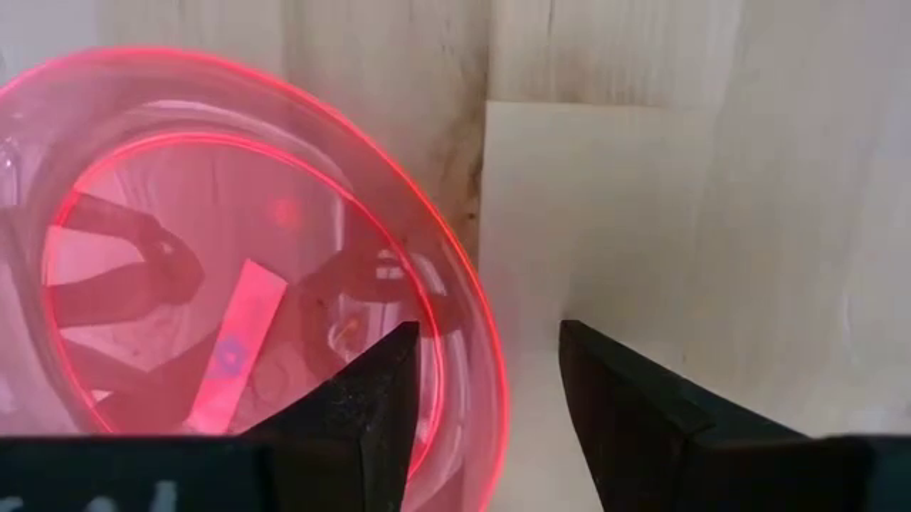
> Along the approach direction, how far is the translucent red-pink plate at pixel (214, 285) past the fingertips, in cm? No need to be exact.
1 cm
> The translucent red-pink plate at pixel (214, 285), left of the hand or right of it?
Left
